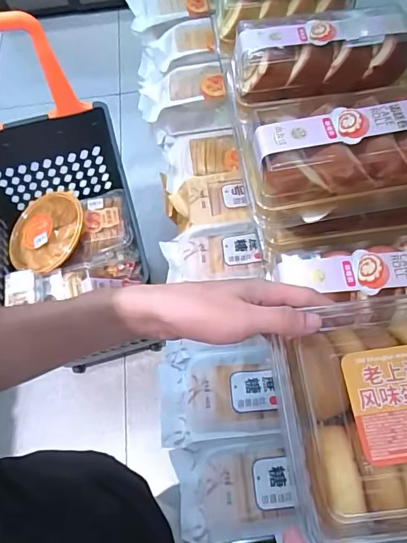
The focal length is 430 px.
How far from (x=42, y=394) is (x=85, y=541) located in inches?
42.10

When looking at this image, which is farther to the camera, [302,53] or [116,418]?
[116,418]

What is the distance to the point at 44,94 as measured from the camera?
173.2cm

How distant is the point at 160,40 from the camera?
90.2cm

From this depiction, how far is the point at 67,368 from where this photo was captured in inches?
52.59

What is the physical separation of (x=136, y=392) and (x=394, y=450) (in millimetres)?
1122

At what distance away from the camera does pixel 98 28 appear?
201.3 cm

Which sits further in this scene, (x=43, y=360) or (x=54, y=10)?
(x=54, y=10)

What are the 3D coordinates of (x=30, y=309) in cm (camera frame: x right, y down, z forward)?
(-13.3, 2.9, 34.0)

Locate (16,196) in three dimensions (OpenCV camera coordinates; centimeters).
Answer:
(-49.2, -20.0, 115.2)

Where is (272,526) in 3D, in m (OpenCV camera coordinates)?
(0.084, 0.307, 0.538)

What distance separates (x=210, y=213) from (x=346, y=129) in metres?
0.400

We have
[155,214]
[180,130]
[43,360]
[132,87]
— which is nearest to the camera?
[43,360]

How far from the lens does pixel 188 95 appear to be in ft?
2.585

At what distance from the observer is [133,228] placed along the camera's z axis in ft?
3.701

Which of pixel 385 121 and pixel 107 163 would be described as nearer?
pixel 385 121

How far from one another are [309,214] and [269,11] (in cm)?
35.0

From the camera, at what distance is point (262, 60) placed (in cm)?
44.6

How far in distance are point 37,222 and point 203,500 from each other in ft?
2.554

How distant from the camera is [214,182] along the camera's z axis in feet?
2.540

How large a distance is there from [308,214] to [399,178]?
0.090 m

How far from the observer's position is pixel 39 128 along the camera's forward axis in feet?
3.286

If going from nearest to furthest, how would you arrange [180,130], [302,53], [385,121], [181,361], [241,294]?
[241,294] → [385,121] → [302,53] → [181,361] → [180,130]
